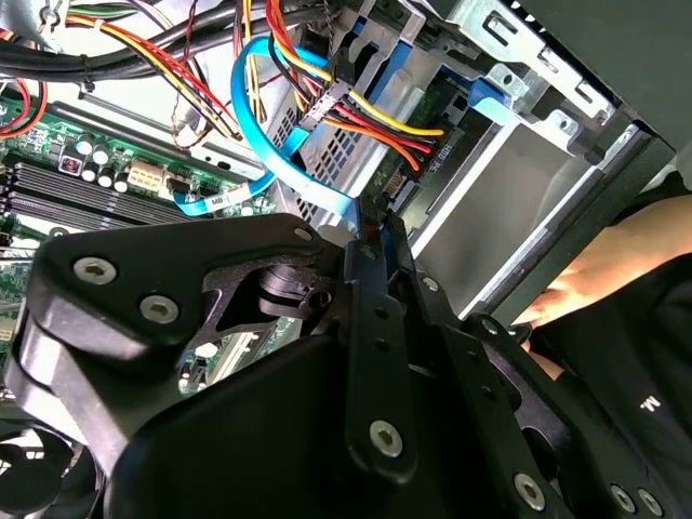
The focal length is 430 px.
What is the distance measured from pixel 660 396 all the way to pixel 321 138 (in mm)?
660

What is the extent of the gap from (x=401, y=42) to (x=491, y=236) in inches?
4.32

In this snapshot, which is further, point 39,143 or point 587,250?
point 587,250

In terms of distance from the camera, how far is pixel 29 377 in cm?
7.5

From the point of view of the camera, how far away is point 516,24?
126 mm

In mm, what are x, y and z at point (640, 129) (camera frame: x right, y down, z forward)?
(117, -51, 167)

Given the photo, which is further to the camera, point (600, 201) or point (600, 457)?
point (600, 201)

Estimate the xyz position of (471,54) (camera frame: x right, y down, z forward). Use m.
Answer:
(0.045, -0.072, 0.151)

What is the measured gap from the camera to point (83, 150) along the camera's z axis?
248 mm

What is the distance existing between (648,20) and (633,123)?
4.2cm

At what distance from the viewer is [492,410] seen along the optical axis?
0.08m

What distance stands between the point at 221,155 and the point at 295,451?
0.26 m

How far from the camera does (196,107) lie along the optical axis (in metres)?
0.20

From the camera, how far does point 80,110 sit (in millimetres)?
249

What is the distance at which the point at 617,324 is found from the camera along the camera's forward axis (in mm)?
660

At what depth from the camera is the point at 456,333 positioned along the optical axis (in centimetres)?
9.9

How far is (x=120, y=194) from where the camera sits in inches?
10.70

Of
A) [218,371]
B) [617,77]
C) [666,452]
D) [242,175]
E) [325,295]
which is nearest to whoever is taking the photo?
[325,295]

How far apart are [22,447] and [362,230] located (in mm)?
328

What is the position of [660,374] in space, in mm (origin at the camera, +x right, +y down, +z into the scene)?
(456, 169, 611)

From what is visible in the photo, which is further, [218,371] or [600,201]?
[218,371]

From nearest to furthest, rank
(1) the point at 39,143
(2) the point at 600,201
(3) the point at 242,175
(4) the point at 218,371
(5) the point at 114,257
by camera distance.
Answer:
(5) the point at 114,257 → (2) the point at 600,201 → (1) the point at 39,143 → (3) the point at 242,175 → (4) the point at 218,371

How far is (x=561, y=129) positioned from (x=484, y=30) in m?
0.06
